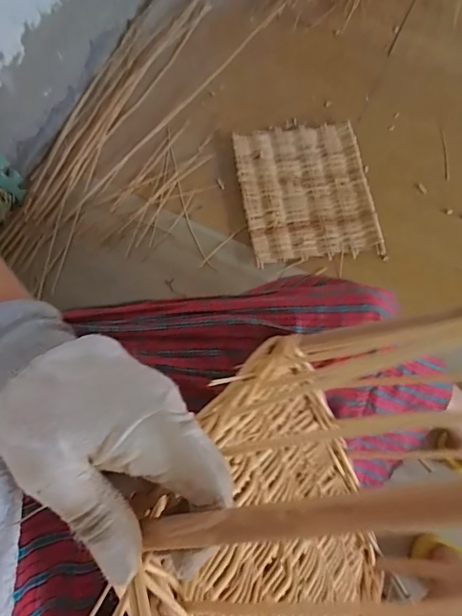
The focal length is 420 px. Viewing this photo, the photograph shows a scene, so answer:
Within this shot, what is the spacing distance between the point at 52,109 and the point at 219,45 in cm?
42.1

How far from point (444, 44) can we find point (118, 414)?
119.6cm

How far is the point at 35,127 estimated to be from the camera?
88.5 cm

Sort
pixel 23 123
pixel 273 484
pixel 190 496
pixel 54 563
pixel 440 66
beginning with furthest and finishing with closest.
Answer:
pixel 440 66
pixel 23 123
pixel 273 484
pixel 54 563
pixel 190 496

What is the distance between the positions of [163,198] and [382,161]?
0.491 m

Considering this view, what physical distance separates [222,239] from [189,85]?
1.281 feet

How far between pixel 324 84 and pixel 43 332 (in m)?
0.968

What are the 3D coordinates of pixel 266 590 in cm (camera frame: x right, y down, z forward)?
(2.8, 22.1, 32.9)

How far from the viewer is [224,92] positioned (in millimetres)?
987

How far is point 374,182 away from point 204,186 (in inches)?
14.79

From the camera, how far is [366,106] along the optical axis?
0.964 metres

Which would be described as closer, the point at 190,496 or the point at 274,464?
the point at 190,496

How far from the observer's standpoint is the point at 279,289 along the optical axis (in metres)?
0.508

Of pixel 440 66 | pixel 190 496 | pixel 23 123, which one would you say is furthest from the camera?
pixel 440 66

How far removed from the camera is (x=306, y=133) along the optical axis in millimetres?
940

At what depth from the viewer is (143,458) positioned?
0.195 meters

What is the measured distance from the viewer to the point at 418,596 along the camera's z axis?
26.03 inches

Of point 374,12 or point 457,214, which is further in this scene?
point 374,12

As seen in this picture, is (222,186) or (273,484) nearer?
(273,484)

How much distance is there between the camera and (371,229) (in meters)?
0.883

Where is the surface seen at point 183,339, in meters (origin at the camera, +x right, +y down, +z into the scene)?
(-0.053, 0.035, 0.466)

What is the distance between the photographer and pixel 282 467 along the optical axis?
397 mm

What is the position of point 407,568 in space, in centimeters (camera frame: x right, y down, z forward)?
(20.3, 30.1, 48.6)
